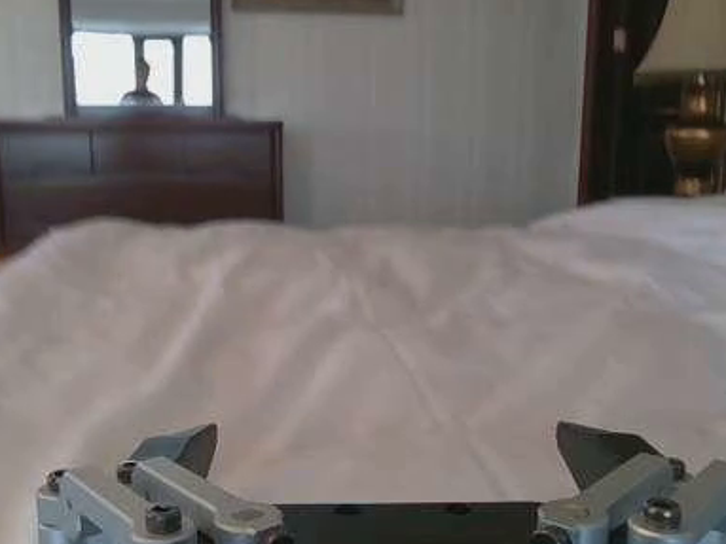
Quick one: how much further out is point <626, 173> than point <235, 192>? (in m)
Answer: 0.64 m
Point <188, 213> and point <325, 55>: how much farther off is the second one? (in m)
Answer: 0.46 m
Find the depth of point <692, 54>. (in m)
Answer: 2.39 m
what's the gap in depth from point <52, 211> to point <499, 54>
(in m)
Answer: 0.73 m
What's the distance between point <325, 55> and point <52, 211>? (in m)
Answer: 1.44 m
